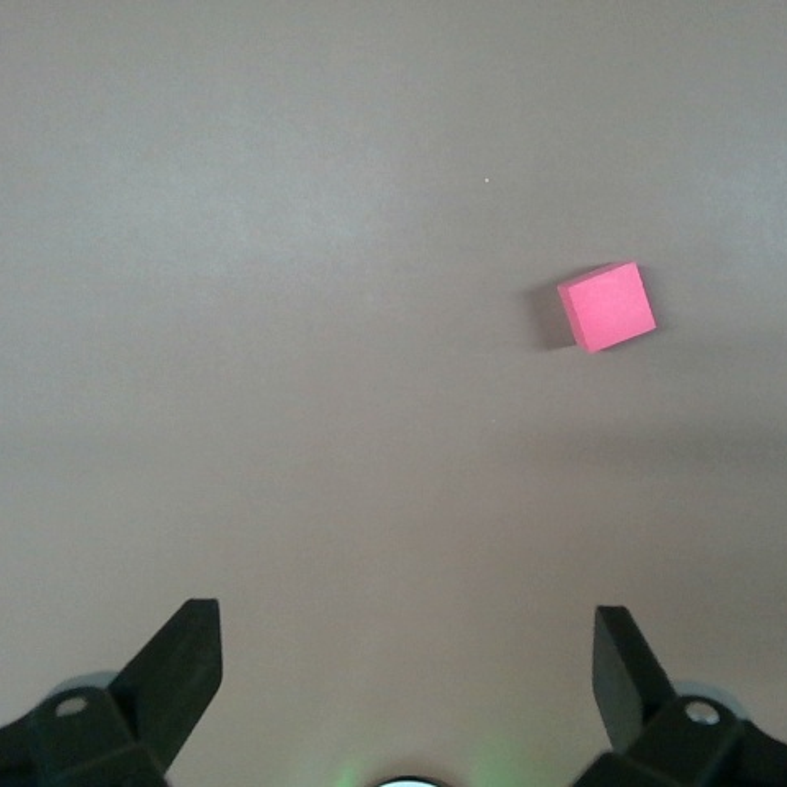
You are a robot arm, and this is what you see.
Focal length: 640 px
Seen from the wrist camera, the pink cube near (604, 302) is offset from the fingertips by 5 inches to the right.
To point right at the pink cube near (604, 302), the image-frame shift for the gripper is up.
The remaining forward travel before the fingers are even with the pink cube near (604, 302) is 15 inches.
